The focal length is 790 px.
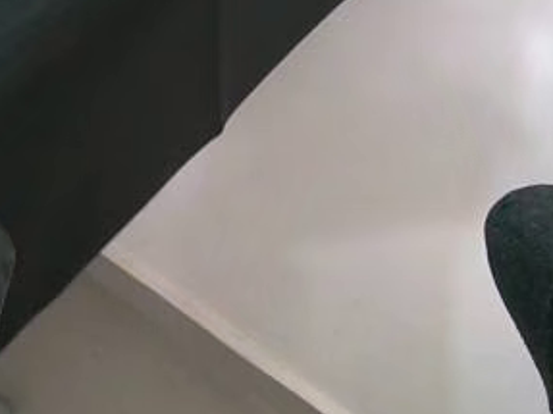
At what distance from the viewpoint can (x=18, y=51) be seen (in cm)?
23.9

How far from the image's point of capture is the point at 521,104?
522mm

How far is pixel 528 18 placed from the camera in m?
0.476

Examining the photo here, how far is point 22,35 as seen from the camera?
0.240m

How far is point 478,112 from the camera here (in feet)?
1.776

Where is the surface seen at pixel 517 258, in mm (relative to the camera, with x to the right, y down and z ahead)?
(28, 6, 95)

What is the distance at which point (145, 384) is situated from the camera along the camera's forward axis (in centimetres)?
89.1

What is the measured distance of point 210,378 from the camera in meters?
0.911

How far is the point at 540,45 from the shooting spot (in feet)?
1.593

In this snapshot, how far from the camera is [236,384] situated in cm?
91.2
